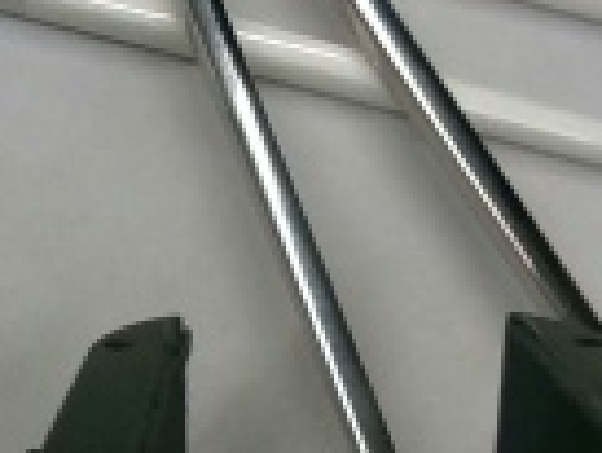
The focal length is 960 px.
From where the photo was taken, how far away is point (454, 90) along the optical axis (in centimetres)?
15.1

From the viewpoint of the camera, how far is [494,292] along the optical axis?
141 mm

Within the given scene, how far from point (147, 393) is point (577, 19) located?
4.25 inches

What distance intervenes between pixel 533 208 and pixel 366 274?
2.8cm

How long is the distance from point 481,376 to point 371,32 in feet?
0.18

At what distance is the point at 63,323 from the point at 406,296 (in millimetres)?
49

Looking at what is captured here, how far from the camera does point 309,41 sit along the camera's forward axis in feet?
0.49

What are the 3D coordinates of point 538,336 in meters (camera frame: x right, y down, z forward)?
(0.023, 0.011, 0.093)

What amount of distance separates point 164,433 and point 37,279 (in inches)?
2.33

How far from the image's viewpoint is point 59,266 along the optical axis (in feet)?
0.44

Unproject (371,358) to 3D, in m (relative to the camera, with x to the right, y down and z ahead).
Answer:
(0.010, 0.019, 0.135)

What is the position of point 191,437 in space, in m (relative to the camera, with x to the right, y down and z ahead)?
(-0.015, 0.029, 0.127)

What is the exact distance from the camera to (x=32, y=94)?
14.4 centimetres

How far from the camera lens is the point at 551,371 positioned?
87mm

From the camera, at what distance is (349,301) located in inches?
5.41

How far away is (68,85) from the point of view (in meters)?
0.14

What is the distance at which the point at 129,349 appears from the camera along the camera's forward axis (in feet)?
0.30
